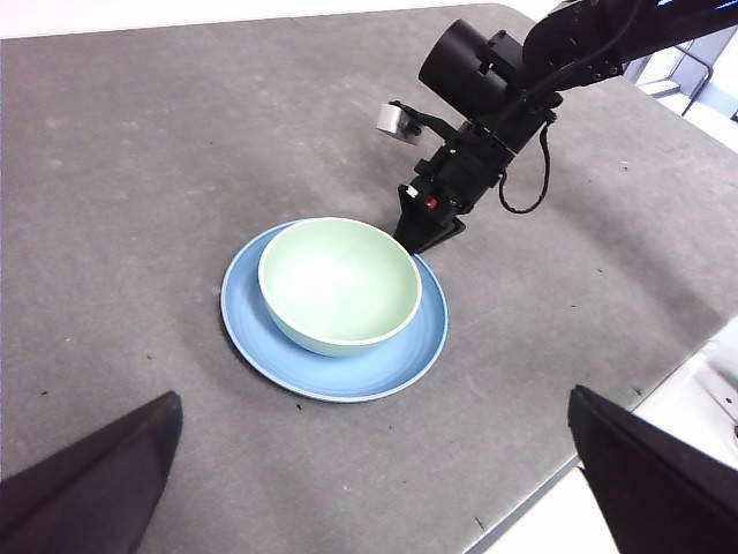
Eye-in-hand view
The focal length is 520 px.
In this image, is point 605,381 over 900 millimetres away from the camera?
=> Nope
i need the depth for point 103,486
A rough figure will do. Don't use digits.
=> Ninety-three millimetres
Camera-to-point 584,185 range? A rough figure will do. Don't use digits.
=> Seven hundred twenty-eight millimetres
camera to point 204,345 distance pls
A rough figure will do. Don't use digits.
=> Four hundred thirty-two millimetres
